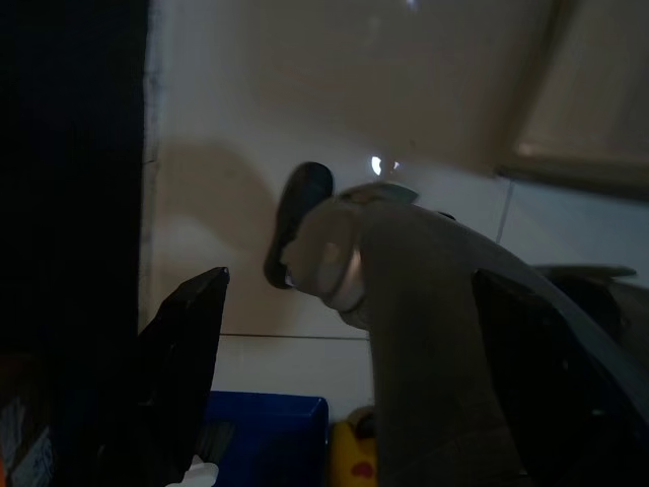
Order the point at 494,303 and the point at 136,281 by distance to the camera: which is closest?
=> the point at 494,303
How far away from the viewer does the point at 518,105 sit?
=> roughly 24.2 in
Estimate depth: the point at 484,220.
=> roughly 26.2 in
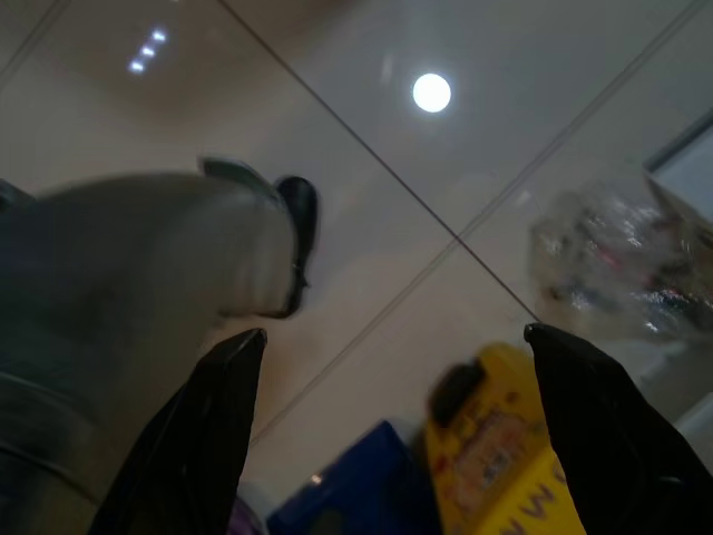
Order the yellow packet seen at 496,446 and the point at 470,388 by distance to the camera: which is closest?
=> the yellow packet seen at 496,446
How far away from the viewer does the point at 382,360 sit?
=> roughly 26.1 in
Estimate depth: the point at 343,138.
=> roughly 23.7 in
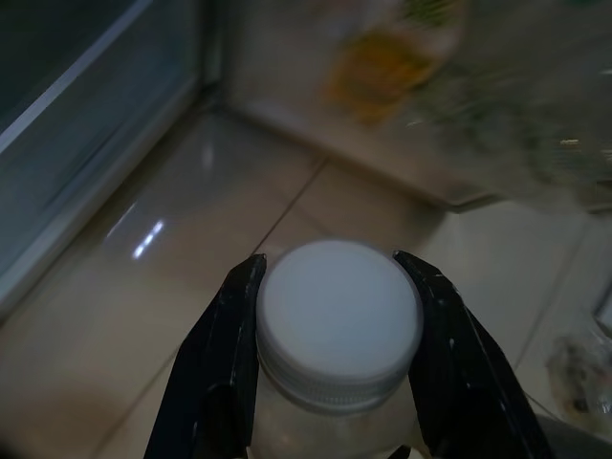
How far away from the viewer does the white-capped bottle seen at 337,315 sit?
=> roughly 3.1 in
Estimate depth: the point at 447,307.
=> roughly 3.1 in
